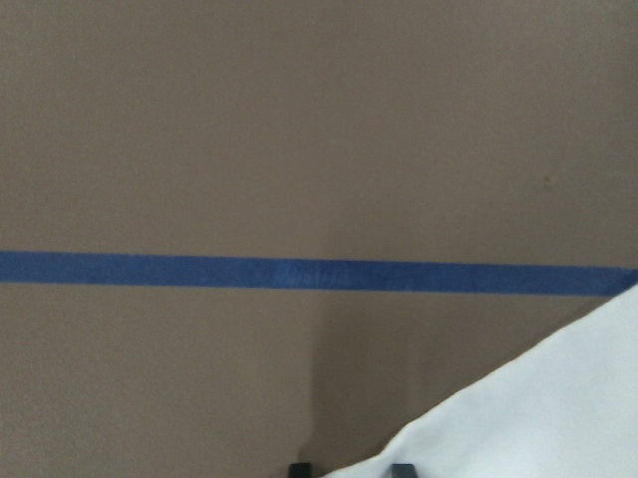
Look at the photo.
Operator: What's the straight distance from pixel (535, 211) over to pixel (382, 166)? Answer in cm. Just the number.
Robot: 5
Operator: What's the straight distance from pixel (315, 195) over to pixel (118, 157)? Answer in cm. Just the number.
Robot: 6
Operator: What's the straight distance from pixel (368, 229) over to pixel (21, 235)? Answer in cm. Just the number.
Robot: 11
Operator: What's the distance from my viewpoint to pixel (535, 211)? Answer in cm. Just the number.
Robot: 16
Operator: what is distance of pixel (315, 195) to the camera
Answer in cm. Just the number.
Robot: 15
Operator: How far does the camera sit from pixel (382, 166)? Answer in cm. Just the number.
Robot: 15
